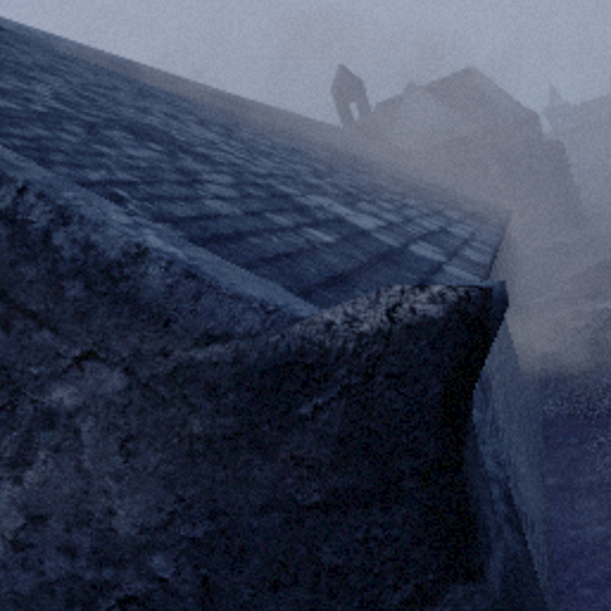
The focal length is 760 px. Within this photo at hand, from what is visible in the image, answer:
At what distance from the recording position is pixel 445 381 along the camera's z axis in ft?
5.82

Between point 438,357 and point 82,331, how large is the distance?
0.94 metres

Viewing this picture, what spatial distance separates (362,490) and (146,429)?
0.59 metres

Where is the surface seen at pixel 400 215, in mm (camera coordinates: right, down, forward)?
(1027, -1014, 8875)

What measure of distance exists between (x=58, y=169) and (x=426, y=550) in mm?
2694

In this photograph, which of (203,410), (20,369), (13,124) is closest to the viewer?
(203,410)

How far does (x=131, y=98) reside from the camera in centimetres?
848

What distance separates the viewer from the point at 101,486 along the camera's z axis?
6.81 ft

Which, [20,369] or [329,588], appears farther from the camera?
[20,369]

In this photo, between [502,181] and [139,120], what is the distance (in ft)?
144

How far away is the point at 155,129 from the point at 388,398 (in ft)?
18.2

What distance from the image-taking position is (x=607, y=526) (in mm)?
8007

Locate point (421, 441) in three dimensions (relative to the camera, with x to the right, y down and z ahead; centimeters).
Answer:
(26, 31, 179)

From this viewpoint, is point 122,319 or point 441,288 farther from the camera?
point 122,319

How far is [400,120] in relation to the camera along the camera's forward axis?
51147mm

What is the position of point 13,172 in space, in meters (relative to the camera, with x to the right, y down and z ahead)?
(-0.88, -0.40, 2.19)

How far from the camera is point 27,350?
2080mm

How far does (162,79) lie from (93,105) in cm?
1246

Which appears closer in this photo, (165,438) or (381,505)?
(381,505)

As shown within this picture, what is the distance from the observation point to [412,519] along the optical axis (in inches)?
72.3

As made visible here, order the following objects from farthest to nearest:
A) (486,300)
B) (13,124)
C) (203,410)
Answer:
(13,124) > (203,410) > (486,300)

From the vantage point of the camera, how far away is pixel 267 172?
7.33 m

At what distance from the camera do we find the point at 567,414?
12.1m
